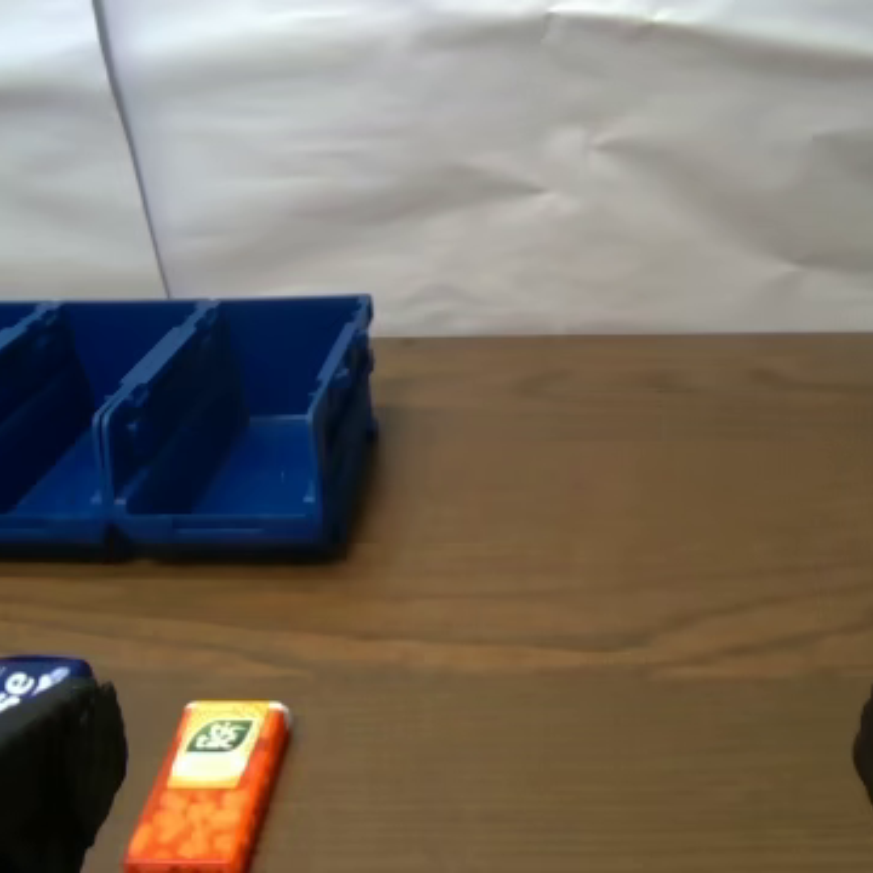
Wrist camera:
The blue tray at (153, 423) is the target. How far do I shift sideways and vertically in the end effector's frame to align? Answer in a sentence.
Shift 17.4 cm to the left and 10.1 cm down.

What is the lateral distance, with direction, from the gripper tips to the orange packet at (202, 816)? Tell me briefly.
Best guess: 9.7 cm to the left.

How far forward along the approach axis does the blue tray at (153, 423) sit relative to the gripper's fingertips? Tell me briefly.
Roughly 27.1 cm ahead of the tips.

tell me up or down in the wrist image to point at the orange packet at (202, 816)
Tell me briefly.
Down from the camera's view.

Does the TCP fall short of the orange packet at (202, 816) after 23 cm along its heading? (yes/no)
No.

